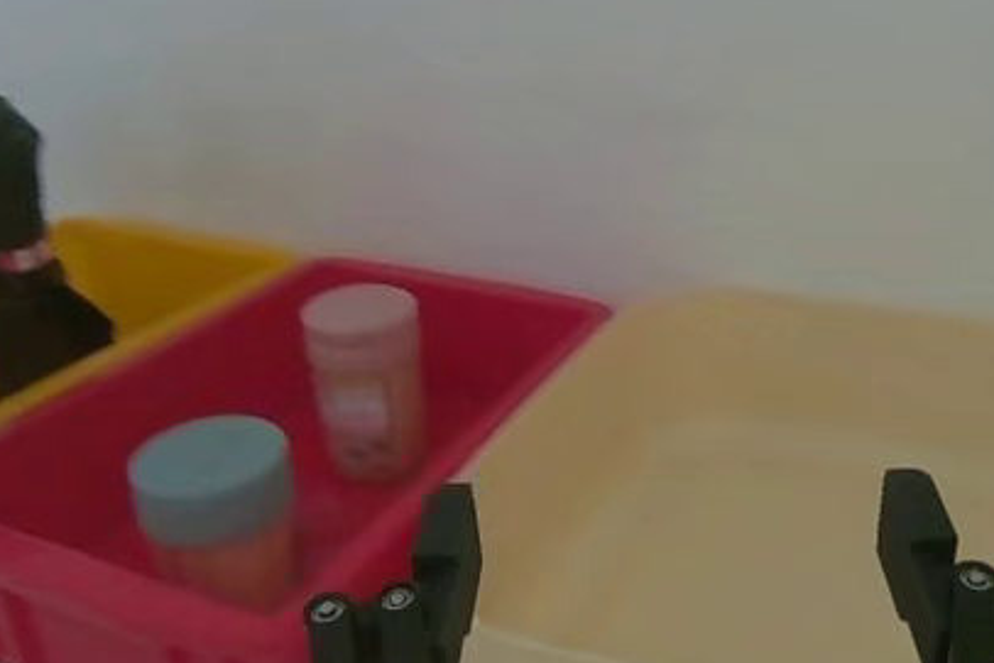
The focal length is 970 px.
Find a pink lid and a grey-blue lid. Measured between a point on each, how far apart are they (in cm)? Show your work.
Pink lid: pixel (351, 311), depth ≈ 42.1 cm
Grey-blue lid: pixel (214, 475), depth ≈ 30.9 cm
Offset across the image ≈ 5.2 cm
Depth offset = 42.1 - 30.9 = 11.2 cm
Straight-line distance = √(offset across the image² + depth offset²) = √(5.2² + 11.2²) = 12.3 cm
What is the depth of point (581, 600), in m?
0.382
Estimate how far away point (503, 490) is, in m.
0.347
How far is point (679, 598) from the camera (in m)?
0.383
